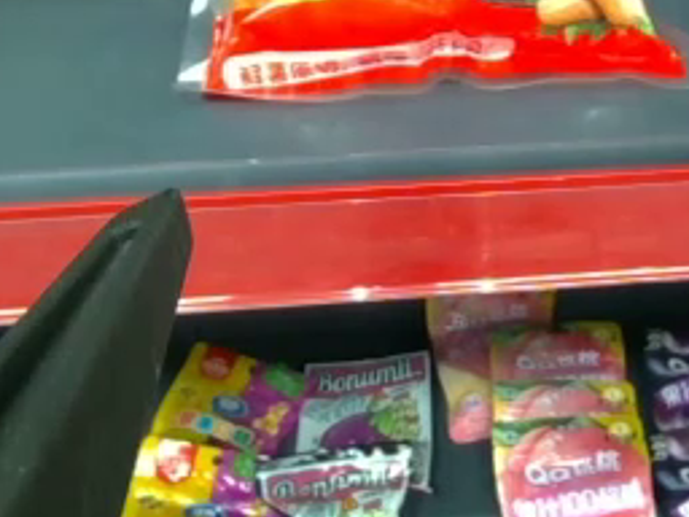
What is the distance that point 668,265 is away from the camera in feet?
0.970

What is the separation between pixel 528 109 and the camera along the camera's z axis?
0.314 metres

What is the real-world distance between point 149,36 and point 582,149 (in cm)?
18.4

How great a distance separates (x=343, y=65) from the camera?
32.8 cm

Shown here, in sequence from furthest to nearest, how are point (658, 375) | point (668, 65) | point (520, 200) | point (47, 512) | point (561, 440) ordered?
point (658, 375) → point (561, 440) → point (668, 65) → point (520, 200) → point (47, 512)

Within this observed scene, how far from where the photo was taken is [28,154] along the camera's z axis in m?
0.317

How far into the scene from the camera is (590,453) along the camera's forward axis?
64.0 centimetres

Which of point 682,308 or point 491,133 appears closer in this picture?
point 491,133

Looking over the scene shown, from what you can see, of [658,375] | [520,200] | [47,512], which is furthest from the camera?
[658,375]

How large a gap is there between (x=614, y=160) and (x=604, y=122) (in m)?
0.018

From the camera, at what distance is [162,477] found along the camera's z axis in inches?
27.20

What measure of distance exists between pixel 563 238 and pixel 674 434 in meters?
0.445

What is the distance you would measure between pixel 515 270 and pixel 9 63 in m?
0.215

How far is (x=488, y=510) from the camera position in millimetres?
659

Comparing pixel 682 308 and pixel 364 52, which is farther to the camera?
pixel 682 308

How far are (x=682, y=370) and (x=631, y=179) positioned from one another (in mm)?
470

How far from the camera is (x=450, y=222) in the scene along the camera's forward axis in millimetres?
295

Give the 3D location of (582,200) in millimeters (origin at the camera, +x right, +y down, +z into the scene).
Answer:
(80, -19, 292)

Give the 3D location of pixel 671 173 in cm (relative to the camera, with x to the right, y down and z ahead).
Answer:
(11.0, -2.9, 29.1)

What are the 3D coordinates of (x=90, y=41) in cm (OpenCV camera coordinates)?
(-10.0, -8.7, 37.5)

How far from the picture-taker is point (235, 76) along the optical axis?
333 mm

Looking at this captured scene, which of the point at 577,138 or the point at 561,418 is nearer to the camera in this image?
the point at 577,138

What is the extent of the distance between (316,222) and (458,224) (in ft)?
0.154
